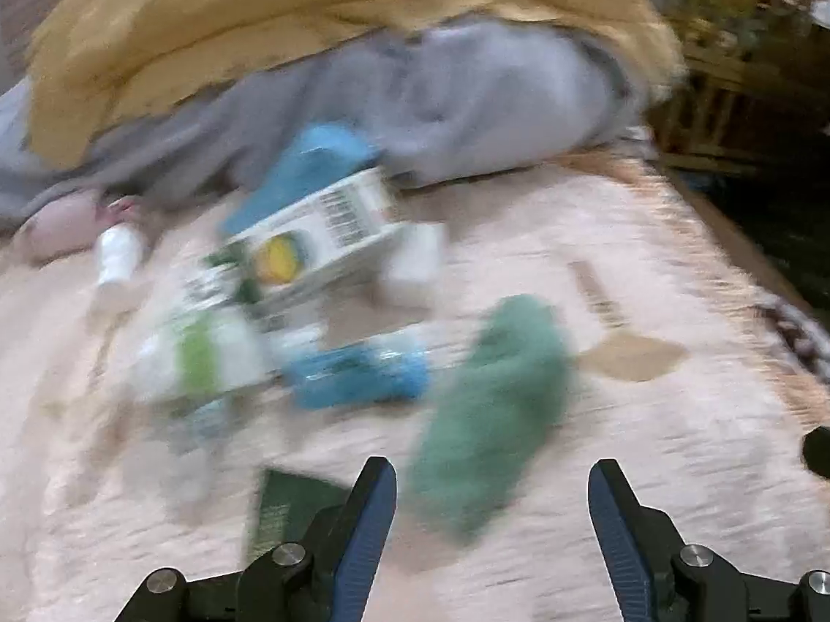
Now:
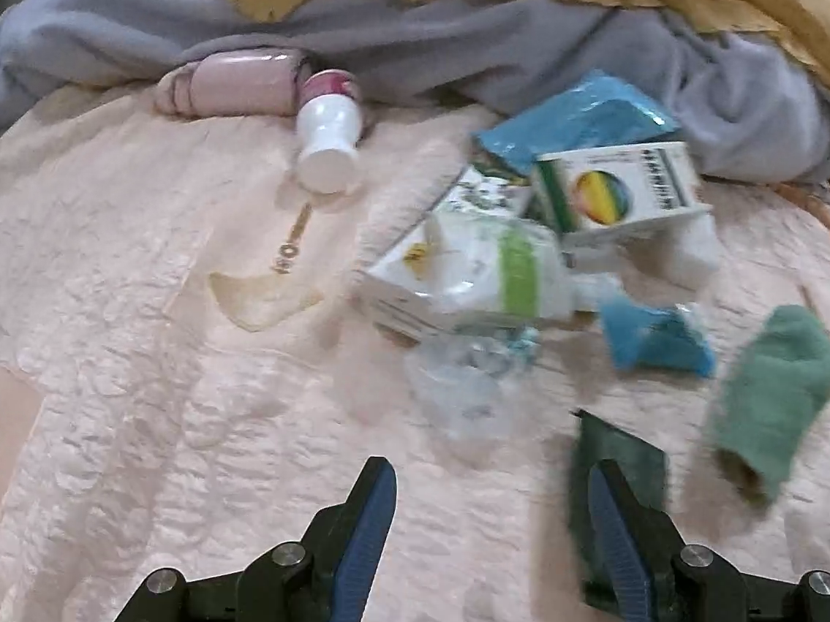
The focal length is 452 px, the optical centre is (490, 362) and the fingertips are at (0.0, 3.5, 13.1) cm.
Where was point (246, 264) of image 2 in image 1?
[68, 389]
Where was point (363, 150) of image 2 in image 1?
[144, 266]
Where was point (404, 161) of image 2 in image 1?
[165, 270]
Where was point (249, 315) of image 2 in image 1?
[69, 430]
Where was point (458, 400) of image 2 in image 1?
[173, 472]
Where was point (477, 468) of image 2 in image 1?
[195, 525]
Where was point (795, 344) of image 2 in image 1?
[497, 344]
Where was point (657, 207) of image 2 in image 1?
[342, 247]
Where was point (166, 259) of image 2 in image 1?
[20, 398]
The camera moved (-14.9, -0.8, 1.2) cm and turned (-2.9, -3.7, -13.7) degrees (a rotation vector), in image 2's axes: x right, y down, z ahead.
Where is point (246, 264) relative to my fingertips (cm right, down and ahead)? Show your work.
In image 1: (68, 389)
Lens distortion: too large to triangulate
Depth by eye ~ 22.7 cm
Right of the camera ~ -13.9 cm
Down from the camera ~ -5.6 cm
Offset = (right, down, depth) - fingertips = (-13.9, -5.6, 22.7) - (0.0, 3.5, 13.1) = (-13.9, -9.1, 9.6) cm
If I closed now, would that point be between the fingertips? no
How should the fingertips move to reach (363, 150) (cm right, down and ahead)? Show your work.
In image 1: (144, 266)
Lens distortion: too large to triangulate
Depth by eye ~ 28.9 cm
Right of the camera ~ -9.1 cm
Down from the camera ~ -15.2 cm
Offset = (right, down, depth) - fingertips = (-9.1, -15.2, 28.9) - (0.0, 3.5, 13.1) = (-9.1, -18.7, 15.8) cm
If I closed now, would that point be between the fingertips? no
